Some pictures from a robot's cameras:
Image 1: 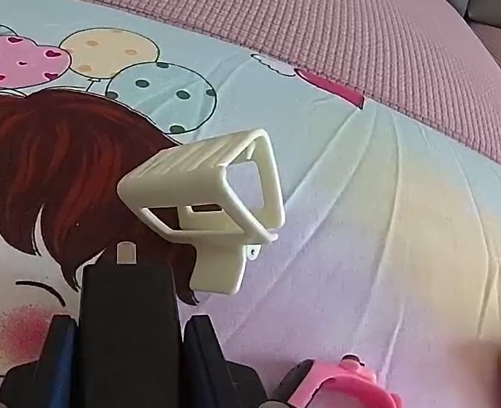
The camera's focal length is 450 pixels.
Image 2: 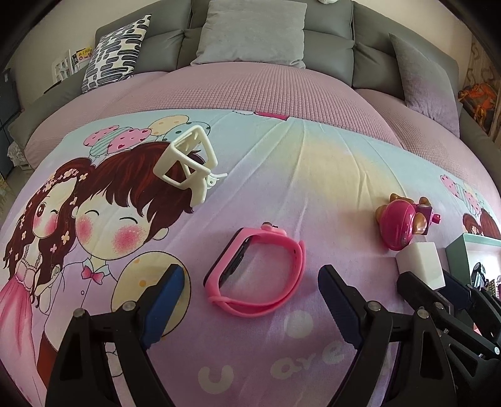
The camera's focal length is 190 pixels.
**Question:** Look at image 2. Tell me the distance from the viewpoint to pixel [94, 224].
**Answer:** The depth is 132 millimetres.

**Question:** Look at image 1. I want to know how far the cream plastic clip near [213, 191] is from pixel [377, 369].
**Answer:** The distance is about 99 millimetres.

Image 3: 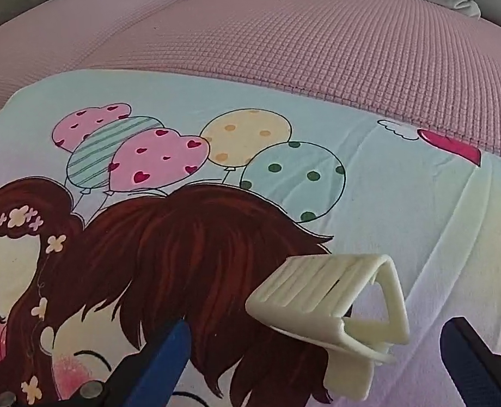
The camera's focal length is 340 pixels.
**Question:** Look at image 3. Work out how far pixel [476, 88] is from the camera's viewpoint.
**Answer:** 273 millimetres, roughly.

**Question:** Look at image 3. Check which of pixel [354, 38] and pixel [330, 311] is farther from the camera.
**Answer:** I think pixel [354, 38].

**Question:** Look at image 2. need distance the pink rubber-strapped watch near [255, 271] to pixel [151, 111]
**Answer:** That's roughly 316 millimetres.

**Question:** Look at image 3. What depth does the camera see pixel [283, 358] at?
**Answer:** It's about 124 millimetres away.

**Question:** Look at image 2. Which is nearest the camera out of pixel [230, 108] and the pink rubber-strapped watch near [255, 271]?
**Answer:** I'd say the pink rubber-strapped watch near [255, 271].

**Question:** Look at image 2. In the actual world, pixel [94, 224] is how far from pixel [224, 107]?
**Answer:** The distance is about 262 millimetres.

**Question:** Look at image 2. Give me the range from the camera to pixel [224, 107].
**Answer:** Roughly 285 millimetres.

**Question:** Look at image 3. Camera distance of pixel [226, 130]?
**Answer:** Maybe 217 millimetres.

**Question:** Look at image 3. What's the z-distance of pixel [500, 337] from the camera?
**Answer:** It's 115 millimetres away.

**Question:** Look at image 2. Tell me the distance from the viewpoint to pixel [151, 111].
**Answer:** Roughly 269 millimetres.

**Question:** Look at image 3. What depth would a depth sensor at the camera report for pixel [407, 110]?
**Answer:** Maybe 253 millimetres.

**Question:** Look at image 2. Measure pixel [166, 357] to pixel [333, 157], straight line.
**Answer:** Best guess: 232 millimetres.

